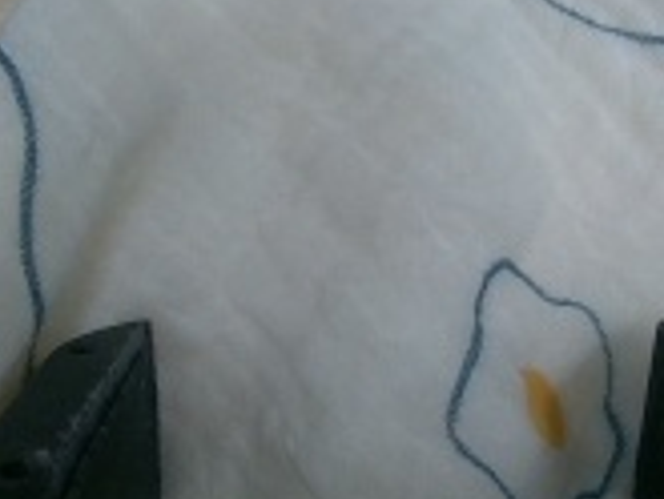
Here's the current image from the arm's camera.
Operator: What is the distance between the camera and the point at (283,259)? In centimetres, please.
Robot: About 11.7 cm from the camera.
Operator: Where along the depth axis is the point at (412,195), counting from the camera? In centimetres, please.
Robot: 12.0 cm, roughly.
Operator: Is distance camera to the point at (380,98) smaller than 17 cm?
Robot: Yes
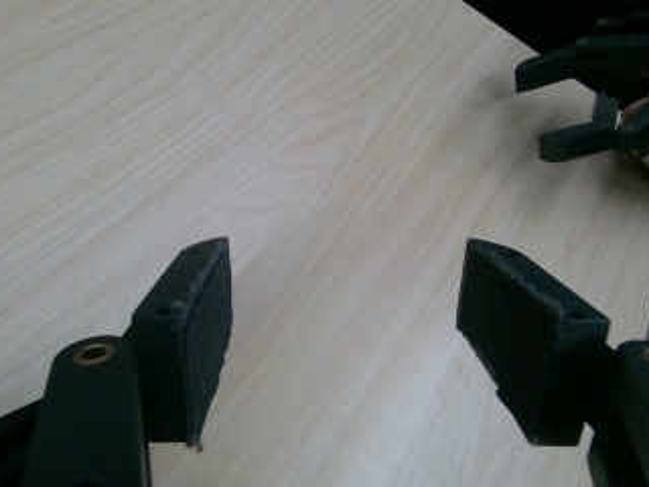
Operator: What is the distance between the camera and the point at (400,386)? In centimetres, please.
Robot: About 22.7 cm from the camera.
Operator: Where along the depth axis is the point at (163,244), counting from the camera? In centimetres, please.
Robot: 22.4 cm, roughly.
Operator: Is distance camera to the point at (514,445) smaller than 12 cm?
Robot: No
